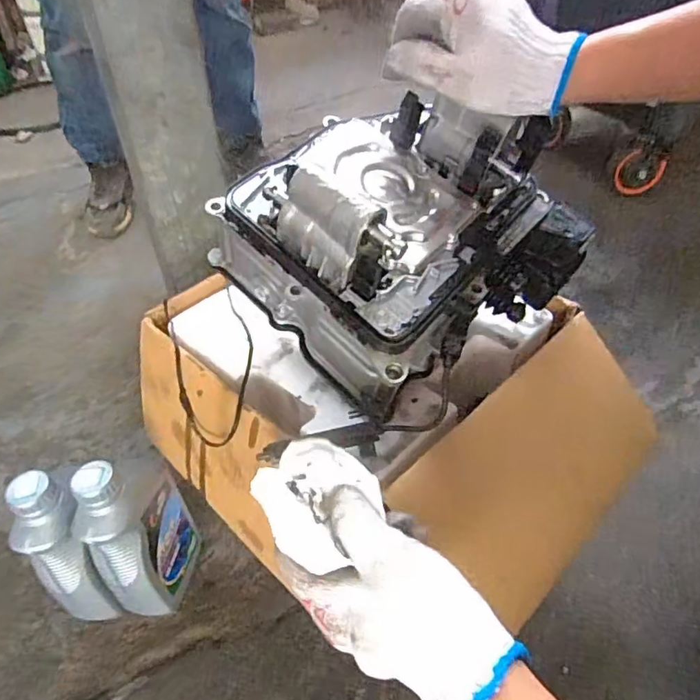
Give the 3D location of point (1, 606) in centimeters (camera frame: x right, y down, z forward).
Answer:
(-41.8, 30.8, 63.7)

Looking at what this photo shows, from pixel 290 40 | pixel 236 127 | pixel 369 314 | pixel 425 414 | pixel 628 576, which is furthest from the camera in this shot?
pixel 290 40

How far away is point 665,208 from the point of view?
1367mm

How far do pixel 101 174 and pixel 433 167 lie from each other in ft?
3.299

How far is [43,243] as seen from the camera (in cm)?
121.9

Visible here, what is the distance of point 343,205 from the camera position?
0.354m

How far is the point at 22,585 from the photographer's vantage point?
65.6 cm

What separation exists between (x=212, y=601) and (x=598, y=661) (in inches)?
17.20

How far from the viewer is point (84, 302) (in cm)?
105.7

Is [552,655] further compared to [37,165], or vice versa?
[37,165]

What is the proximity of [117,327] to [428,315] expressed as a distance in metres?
0.765

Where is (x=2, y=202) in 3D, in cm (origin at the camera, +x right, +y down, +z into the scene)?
(-88.7, -37.6, 137.8)

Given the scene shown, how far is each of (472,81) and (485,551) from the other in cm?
37.3

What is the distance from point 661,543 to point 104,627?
694 mm

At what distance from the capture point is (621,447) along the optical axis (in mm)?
522

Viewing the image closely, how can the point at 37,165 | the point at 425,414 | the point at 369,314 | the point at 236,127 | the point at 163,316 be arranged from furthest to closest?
the point at 37,165, the point at 236,127, the point at 163,316, the point at 425,414, the point at 369,314

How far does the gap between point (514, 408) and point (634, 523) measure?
0.349 m

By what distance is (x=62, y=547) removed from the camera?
0.509 metres

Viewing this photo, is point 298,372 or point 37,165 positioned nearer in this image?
point 298,372

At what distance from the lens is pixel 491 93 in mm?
390

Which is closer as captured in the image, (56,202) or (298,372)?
(298,372)

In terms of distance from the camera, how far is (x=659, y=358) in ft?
2.982

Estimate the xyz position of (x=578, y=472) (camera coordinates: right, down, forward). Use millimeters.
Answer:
(214, 115, 514)
